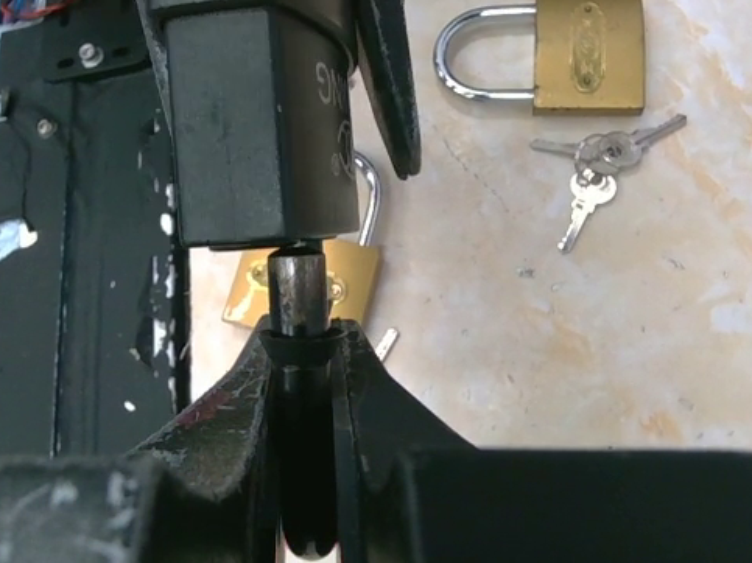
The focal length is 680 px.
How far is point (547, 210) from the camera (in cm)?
31.7
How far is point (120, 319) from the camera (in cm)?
34.4
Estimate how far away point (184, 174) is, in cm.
10.2
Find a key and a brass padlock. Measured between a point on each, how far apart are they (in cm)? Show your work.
Key: pixel (592, 187), depth ~ 31.4 cm
Brass padlock: pixel (587, 22), depth ~ 32.6 cm
Offset across the image ~ 8.1 cm
Depth offset = 32.6 - 31.4 = 1.2 cm
Distance = sqrt(offset across the image**2 + depth offset**2) = sqrt(8.1**2 + 1.2**2) = 8.2 cm
